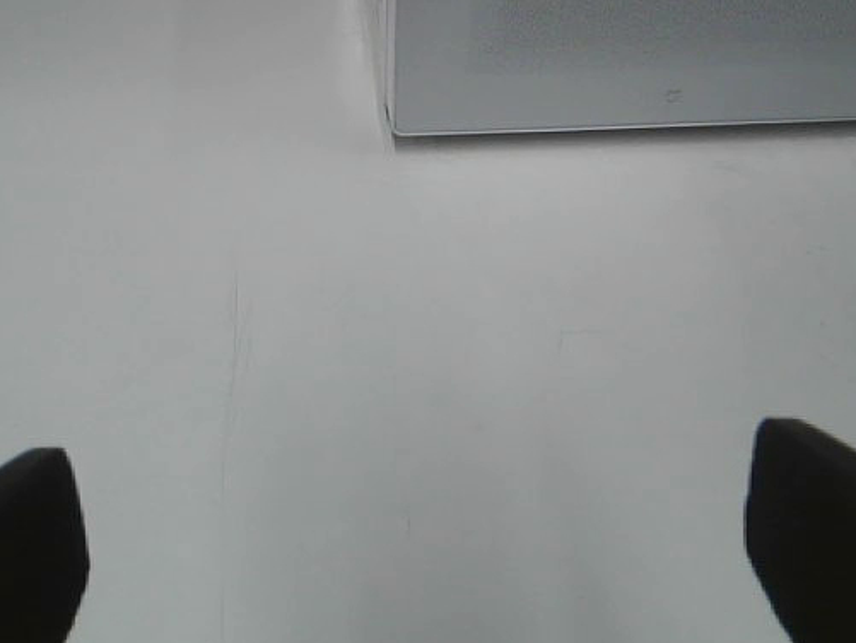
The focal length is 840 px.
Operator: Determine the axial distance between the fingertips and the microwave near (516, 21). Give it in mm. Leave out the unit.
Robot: 389
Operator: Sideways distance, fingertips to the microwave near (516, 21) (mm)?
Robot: right by 59
